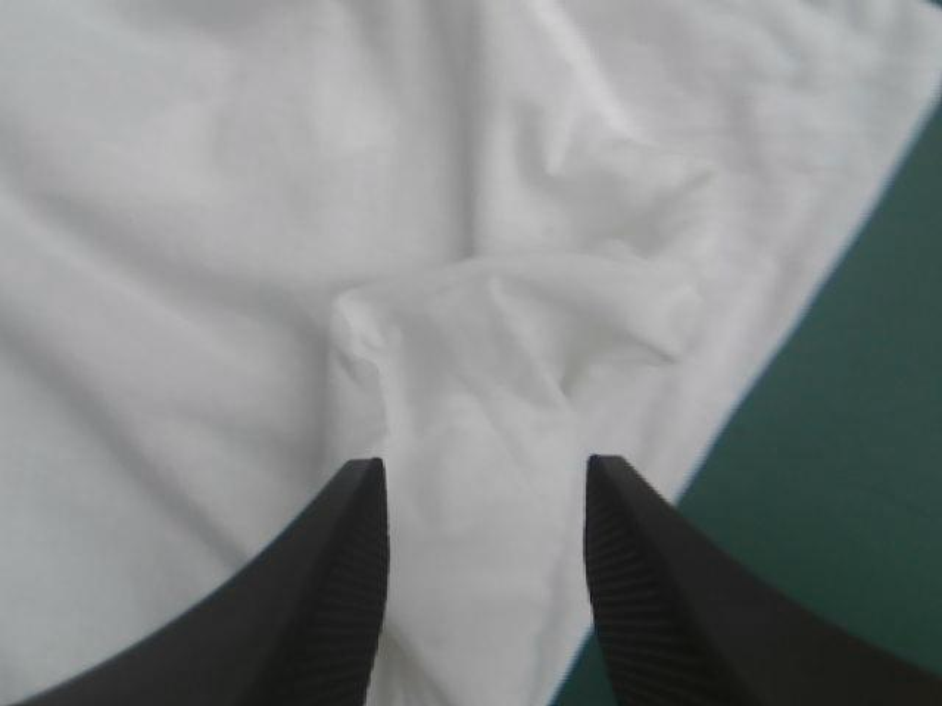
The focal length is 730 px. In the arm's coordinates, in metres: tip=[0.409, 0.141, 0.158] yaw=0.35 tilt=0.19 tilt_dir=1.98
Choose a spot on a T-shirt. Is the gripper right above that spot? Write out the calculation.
T-shirt: at (486, 339)
Going straight down, the gripper lands at: (477, 387)
Error right in the image ≈ 0.002 m
Error up in the image ≈ 0.014 m
Image right, in the arm's axes = (cos(yaw), sin(yaw)) = (cos(0.35), sin(0.35)) = (0.939, 0.343)
Image up, in the arm's axes = (-sin(yaw), cos(yaw)) = (-0.343, 0.939)
Move = error right * image right + error up * image up = 0.002 * (0.939, 0.343) + 0.014 * (-0.343, 0.939) = (-0.003, 0.014) m
New position = tip + move = (0.409, 0.141) + (-0.003, 0.014) = (0.406, 0.155) m
Distance to move = sqrt((-0.003)^2 + 0.014^2) = 0.014 m
Lined up (within 0.02 m)? 0.014 < 0.02, so yes
